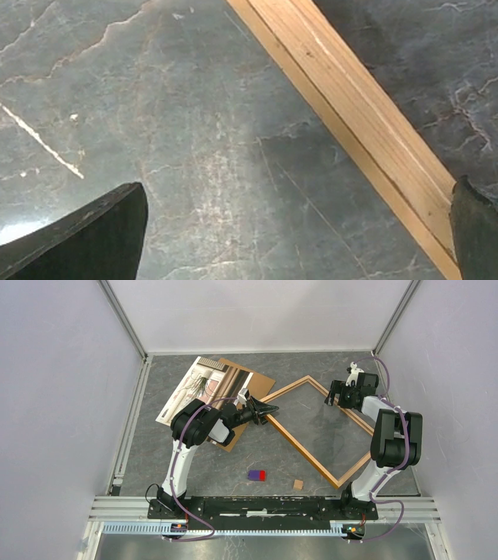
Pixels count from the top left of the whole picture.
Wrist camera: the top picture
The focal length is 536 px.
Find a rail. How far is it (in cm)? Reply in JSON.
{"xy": [299, 46], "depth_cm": 16.2}
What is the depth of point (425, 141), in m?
0.173
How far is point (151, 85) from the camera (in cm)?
19.5
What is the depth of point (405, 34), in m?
0.171
